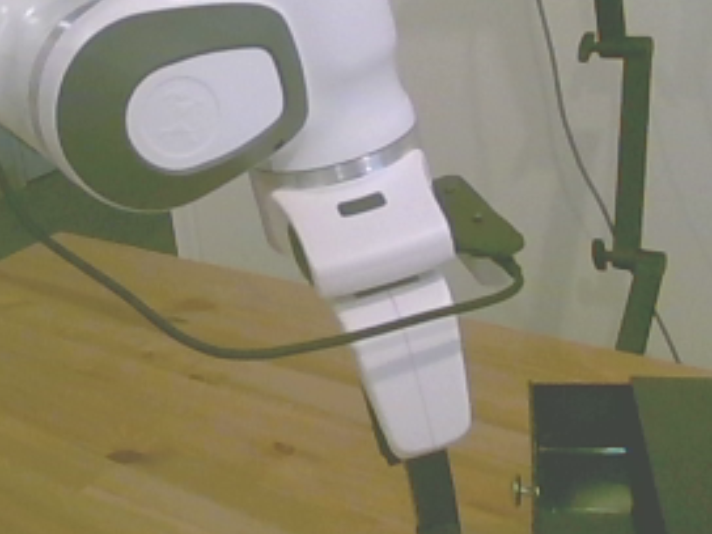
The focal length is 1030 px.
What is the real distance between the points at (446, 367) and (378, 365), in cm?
2.9
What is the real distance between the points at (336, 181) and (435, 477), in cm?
15.6
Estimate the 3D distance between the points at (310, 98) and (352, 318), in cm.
9.7
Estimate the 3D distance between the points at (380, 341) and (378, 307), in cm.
1.4
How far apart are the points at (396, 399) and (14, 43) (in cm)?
24.9
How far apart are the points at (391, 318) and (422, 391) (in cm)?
3.4
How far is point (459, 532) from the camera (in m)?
0.516
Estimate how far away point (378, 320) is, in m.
0.439
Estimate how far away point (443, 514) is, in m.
0.510
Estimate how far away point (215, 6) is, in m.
0.434
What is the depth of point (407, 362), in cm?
43.8
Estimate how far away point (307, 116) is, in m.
0.458
